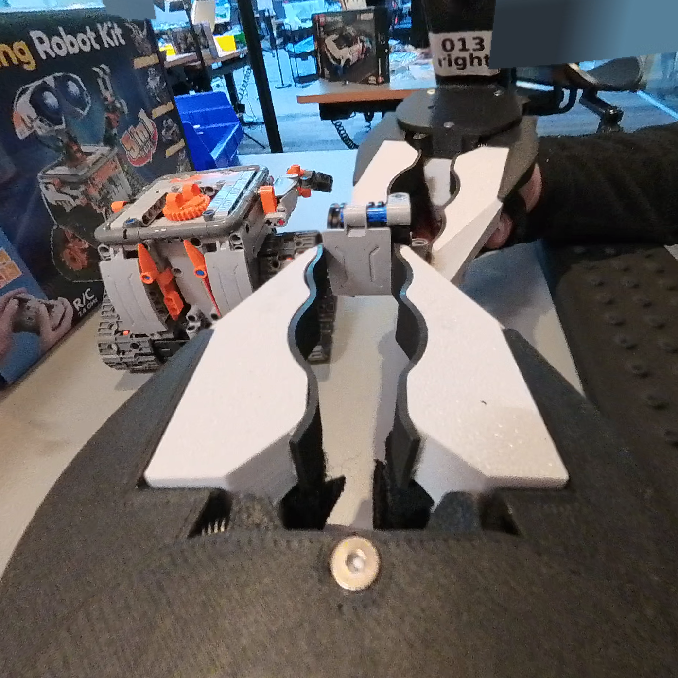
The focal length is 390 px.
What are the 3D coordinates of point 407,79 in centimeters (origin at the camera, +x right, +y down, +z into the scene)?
(28.6, -108.4, 149.1)

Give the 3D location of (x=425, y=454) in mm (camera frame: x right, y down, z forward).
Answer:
(15, 19, 71)

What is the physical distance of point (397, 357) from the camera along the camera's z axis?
281 mm

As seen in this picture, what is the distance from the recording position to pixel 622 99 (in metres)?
3.045

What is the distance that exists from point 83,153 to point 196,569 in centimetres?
39.6

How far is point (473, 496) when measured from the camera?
0.213ft

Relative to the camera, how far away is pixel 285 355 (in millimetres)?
88

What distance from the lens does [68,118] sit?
1.036 ft

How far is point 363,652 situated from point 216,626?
0.055ft

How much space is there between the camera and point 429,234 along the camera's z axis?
24.0 cm

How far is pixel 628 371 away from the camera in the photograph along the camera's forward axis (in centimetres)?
22.2

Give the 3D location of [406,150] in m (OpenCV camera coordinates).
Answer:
(0.037, -0.106, 0.204)

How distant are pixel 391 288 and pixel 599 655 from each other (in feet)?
0.363

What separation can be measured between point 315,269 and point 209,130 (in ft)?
2.157

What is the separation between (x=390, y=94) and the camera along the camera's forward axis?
1400 mm

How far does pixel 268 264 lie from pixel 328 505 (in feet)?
0.491

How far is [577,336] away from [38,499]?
0.339 m

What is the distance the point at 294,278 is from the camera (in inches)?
4.41
